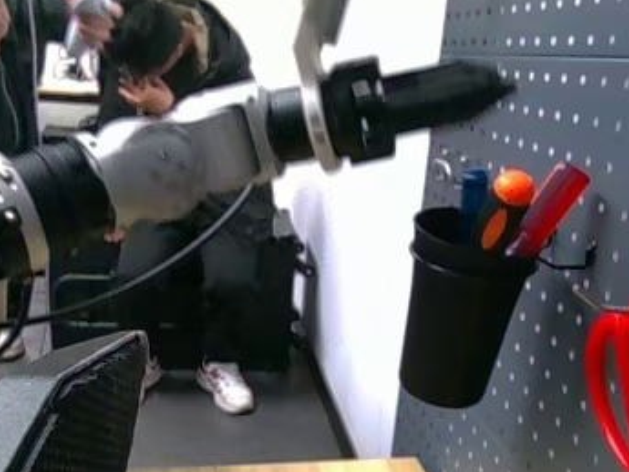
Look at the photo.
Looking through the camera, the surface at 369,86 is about 17 inches away.
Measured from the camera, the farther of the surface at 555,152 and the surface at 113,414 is the surface at 555,152.
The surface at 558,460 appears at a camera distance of 18 inches.
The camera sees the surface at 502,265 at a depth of 16 inches.
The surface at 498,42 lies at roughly 22 inches from the camera.
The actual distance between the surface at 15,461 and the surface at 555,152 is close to 18 inches.
